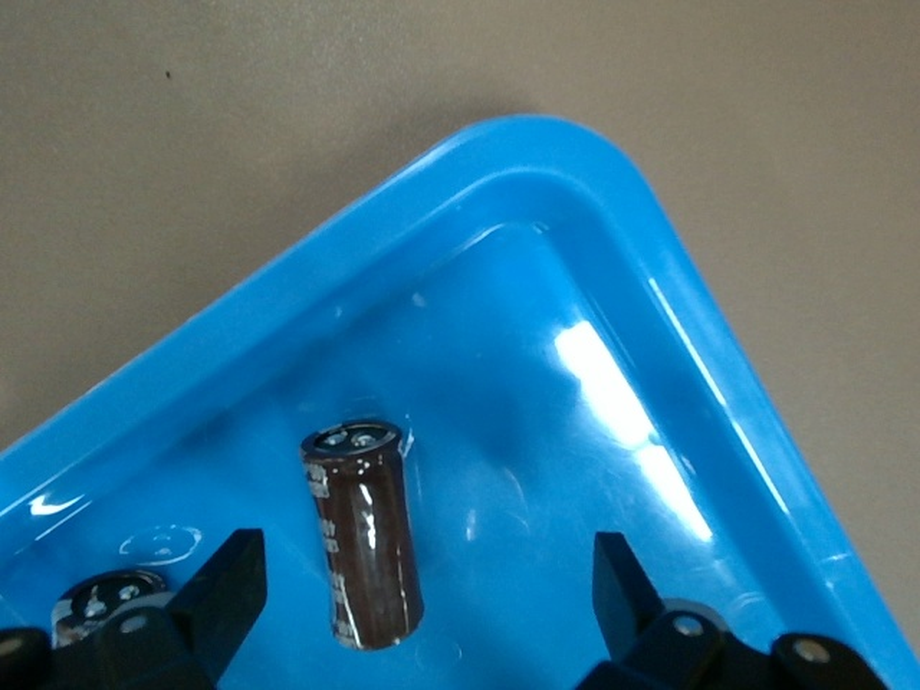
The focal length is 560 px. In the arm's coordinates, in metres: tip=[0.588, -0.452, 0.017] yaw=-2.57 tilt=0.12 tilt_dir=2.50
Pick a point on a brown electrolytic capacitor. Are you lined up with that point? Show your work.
Brown electrolytic capacitor: pixel (361, 535)
Spot straight below the gripper: (430, 526)
Error right in the image ~ -0.019 m
Error up in the image ~ 0.013 m
Image right, in the arm's axes = (cos(yaw), sin(yaw)) = (cos(-2.57), sin(-2.57)) = (-0.841, -0.541)
Image up, in the arm's axes = (-sin(yaw), cos(yaw)) = (0.541, -0.841)
Move = error right * image right + error up * image up = -0.019 * (-0.841, -0.541) + 0.013 * (0.541, -0.841) = (0.023, -0.001) m
Target = tip + move = (0.588, -0.452) + (0.023, -0.001) = (0.611, -0.453) m
Distance to move = sqrt(0.023**2 + (-0.001)**2) = 0.023 m
Lined up (within 0.02 m)? 0.023 >= 0.02, so no
